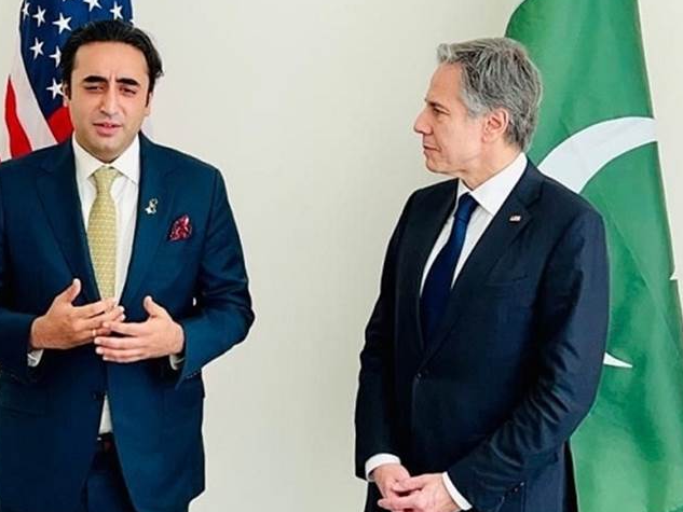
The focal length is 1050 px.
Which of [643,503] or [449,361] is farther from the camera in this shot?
[643,503]

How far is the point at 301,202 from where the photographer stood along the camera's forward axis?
2.68 meters

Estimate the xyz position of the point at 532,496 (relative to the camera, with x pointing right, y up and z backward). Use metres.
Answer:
(0.32, -0.41, -1.81)

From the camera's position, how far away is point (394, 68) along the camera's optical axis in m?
2.62

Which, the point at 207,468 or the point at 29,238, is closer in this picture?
the point at 29,238

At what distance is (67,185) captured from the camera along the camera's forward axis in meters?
1.92

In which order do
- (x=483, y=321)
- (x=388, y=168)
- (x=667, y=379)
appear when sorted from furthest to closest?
(x=388, y=168) → (x=667, y=379) → (x=483, y=321)

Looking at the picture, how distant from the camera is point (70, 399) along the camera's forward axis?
6.19 feet

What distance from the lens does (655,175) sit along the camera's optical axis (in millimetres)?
2237

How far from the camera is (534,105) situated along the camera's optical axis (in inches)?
71.4

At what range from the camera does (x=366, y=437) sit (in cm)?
192

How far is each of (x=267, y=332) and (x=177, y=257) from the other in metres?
0.83

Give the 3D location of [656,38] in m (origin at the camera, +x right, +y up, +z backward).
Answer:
(0.72, 0.50, -2.45)

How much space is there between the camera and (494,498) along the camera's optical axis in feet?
5.75

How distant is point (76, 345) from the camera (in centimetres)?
178

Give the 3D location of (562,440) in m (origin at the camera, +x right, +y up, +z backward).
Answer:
(0.37, -0.31, -1.77)

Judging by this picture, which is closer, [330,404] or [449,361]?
[449,361]

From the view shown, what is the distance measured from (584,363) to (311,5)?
128 cm

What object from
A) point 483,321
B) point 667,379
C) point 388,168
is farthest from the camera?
point 388,168

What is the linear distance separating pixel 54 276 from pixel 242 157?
2.95 feet

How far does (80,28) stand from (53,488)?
866mm

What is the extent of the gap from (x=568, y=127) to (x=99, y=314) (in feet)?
3.56

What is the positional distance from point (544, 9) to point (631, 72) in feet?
0.74
